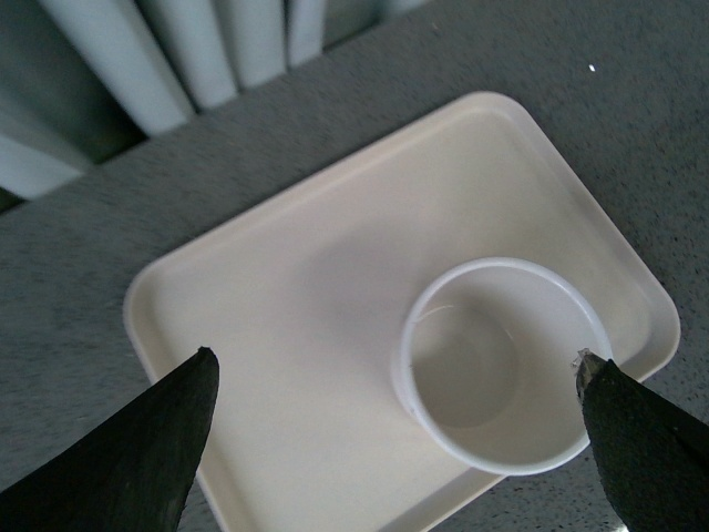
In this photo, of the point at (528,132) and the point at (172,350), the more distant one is the point at (528,132).
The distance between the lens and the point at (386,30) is 0.355 m.
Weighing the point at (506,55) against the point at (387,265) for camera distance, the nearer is the point at (387,265).
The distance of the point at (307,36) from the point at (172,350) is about 0.236 m.
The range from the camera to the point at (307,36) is 0.315 m.
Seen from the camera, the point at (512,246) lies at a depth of 0.301 m.
